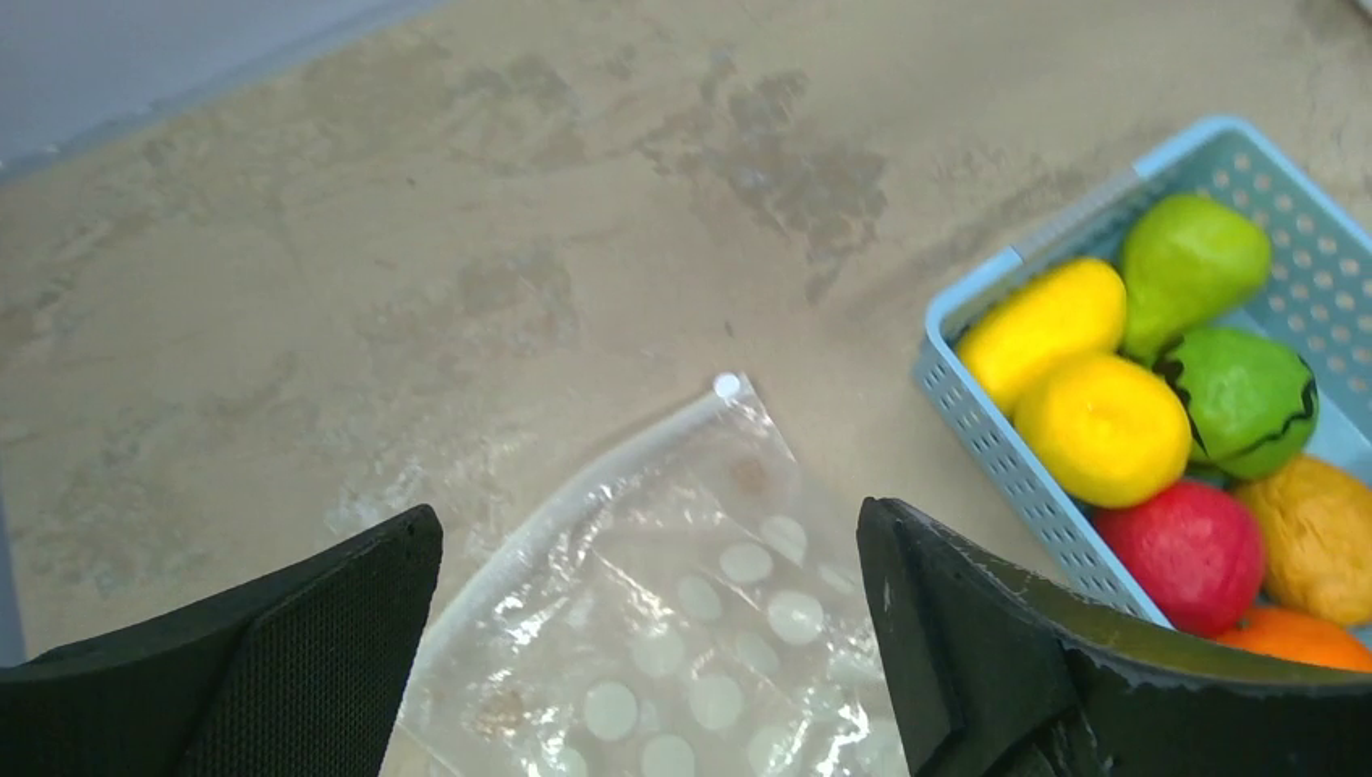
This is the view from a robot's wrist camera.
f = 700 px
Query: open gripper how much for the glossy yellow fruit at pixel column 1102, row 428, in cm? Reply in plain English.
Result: A grasp on the glossy yellow fruit at pixel column 1102, row 428 requires a jaw opening of about 6.6 cm.
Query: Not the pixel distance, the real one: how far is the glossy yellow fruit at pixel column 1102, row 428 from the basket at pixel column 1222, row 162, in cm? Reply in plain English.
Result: As the crow flies, the glossy yellow fruit at pixel column 1102, row 428 to the basket at pixel column 1222, row 162 is 18.4 cm.
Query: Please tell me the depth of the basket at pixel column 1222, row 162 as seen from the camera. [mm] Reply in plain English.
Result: Measured from the camera, the basket at pixel column 1222, row 162 is 380 mm away.
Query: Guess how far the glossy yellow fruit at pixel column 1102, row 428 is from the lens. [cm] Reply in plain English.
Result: In camera coordinates, the glossy yellow fruit at pixel column 1102, row 428 has a depth of 32.4 cm.
